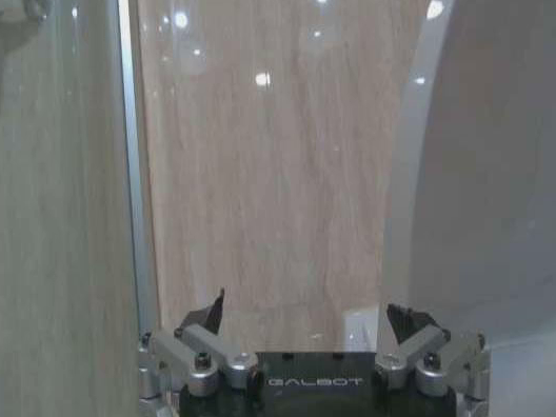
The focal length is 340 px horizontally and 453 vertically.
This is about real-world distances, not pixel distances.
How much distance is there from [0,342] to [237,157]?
54.5cm

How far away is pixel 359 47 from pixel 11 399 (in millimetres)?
899

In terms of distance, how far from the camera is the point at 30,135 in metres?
0.753

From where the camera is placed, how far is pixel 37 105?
0.761 meters

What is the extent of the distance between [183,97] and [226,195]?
0.204 metres

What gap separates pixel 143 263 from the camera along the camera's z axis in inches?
27.99

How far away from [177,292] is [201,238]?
10.0cm

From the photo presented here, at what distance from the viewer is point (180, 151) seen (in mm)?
782

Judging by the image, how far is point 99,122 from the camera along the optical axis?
74.8cm

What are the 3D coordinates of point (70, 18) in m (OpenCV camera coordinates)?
(-0.465, -0.319, 0.777)

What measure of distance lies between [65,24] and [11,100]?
0.560 feet

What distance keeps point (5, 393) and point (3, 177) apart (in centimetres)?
33.2

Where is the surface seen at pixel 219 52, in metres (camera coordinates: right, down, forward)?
(-0.139, -0.275, 0.806)

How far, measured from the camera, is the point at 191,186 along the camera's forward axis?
770mm

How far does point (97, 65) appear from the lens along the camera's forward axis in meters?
0.763

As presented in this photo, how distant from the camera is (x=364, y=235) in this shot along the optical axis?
724 millimetres

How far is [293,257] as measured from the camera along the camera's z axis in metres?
0.730

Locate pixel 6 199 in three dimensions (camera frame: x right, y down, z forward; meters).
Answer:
(-0.571, -0.014, 0.739)
